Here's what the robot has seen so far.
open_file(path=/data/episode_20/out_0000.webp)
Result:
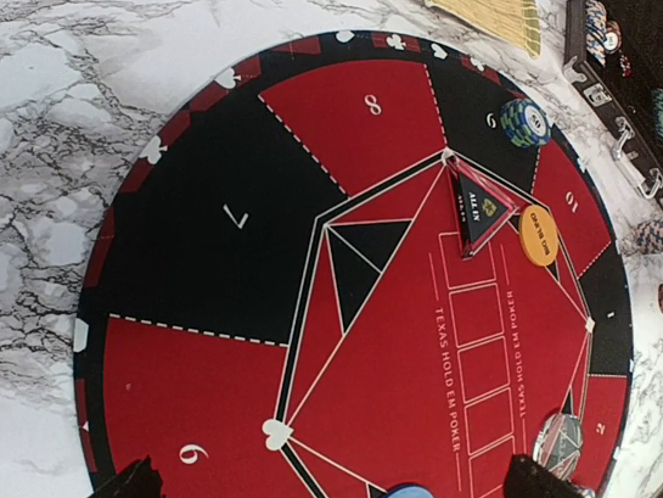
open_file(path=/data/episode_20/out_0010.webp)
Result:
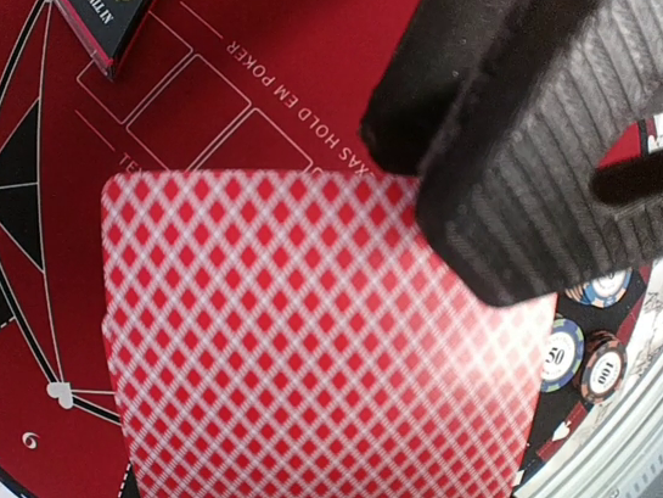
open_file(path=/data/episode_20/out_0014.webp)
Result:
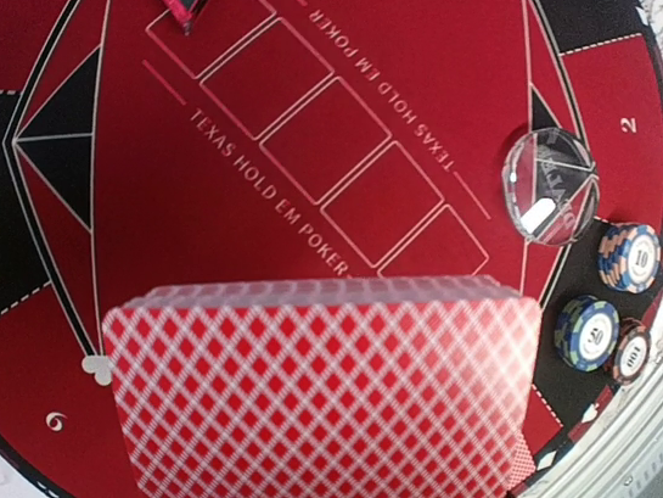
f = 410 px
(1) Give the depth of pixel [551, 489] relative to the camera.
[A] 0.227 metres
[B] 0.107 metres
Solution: [A]
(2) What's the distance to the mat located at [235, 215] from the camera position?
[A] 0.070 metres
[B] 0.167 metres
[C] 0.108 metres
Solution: [B]
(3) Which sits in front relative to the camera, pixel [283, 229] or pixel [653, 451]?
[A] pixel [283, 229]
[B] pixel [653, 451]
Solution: [A]
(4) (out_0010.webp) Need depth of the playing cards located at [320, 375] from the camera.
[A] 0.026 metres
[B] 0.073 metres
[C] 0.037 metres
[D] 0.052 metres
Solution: [D]
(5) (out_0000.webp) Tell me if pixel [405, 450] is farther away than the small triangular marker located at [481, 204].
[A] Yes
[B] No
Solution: [B]
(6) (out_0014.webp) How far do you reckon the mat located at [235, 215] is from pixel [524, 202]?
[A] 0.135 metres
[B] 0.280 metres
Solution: [A]
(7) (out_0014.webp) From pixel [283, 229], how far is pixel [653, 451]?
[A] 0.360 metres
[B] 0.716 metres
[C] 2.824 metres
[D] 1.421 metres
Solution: [A]
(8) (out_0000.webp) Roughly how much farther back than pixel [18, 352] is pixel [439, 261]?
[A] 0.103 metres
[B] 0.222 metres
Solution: [A]
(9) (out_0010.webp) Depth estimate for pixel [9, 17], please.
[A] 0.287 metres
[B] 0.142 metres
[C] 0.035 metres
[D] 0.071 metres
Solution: [B]
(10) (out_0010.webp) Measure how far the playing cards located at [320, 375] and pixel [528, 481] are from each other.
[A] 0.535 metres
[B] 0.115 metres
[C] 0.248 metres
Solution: [C]
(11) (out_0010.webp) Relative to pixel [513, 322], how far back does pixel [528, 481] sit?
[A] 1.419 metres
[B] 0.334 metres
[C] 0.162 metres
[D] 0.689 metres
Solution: [C]
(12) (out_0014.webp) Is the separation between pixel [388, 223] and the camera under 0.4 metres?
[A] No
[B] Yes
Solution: [B]
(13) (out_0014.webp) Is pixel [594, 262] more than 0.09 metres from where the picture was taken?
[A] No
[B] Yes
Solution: [B]
